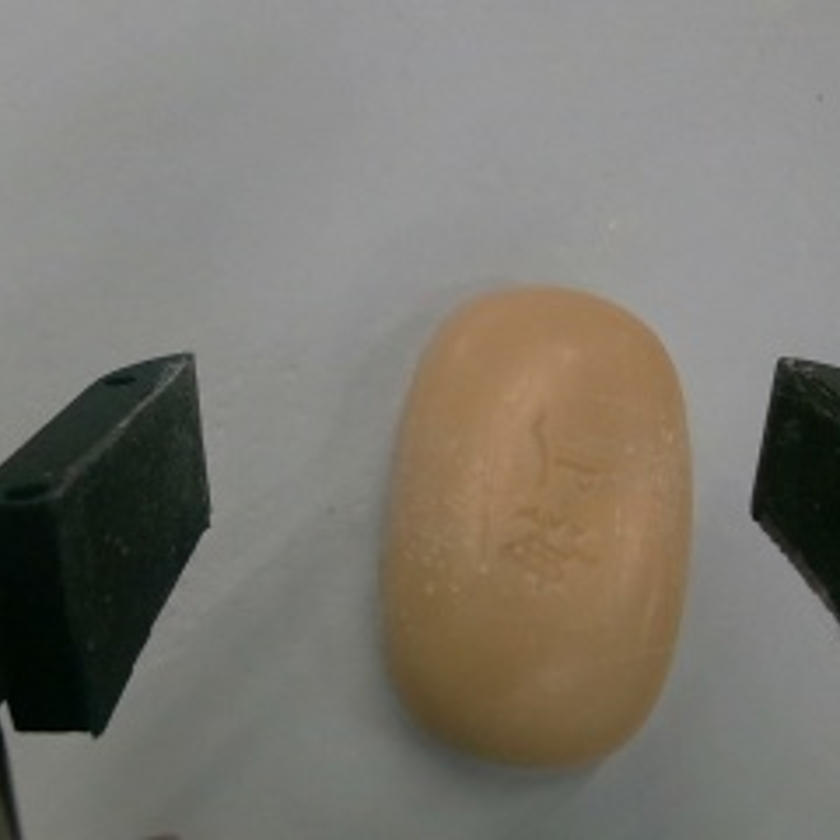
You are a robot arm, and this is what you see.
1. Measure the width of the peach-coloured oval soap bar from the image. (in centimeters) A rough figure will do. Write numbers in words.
Six centimetres
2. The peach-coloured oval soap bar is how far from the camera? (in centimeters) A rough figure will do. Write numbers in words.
Fourteen centimetres
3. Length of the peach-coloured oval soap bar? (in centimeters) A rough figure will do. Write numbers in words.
Nine centimetres
